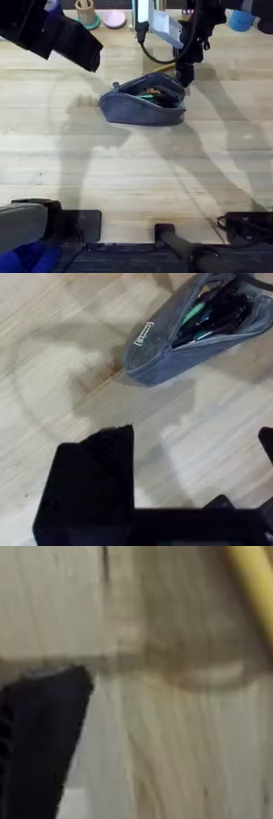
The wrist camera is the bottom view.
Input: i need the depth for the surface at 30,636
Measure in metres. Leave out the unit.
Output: 0.205
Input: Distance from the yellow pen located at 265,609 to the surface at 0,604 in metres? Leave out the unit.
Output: 0.080
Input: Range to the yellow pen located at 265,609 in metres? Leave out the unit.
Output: 0.191
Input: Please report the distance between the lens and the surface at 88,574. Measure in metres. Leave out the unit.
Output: 0.195
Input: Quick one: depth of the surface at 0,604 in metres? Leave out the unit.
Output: 0.201
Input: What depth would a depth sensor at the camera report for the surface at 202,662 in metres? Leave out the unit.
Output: 0.208
